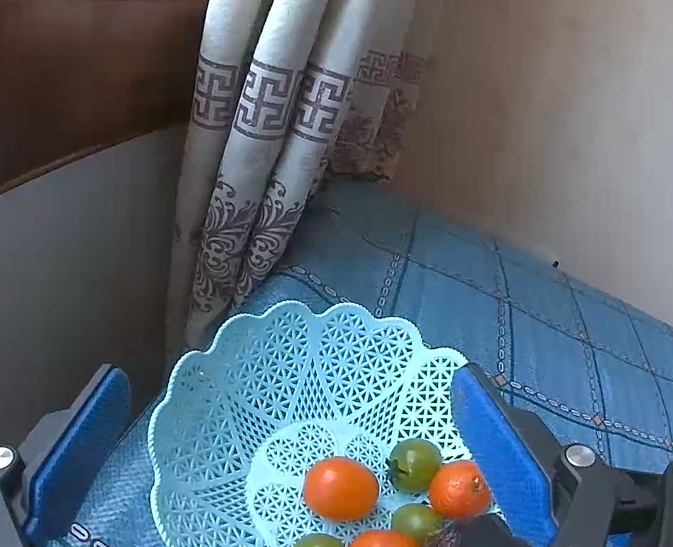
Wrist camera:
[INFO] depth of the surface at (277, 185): 11.6 inches
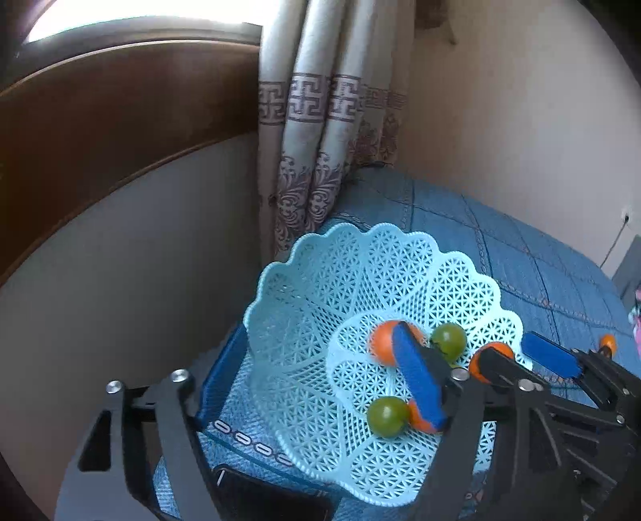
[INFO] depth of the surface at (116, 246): 6.0 inches
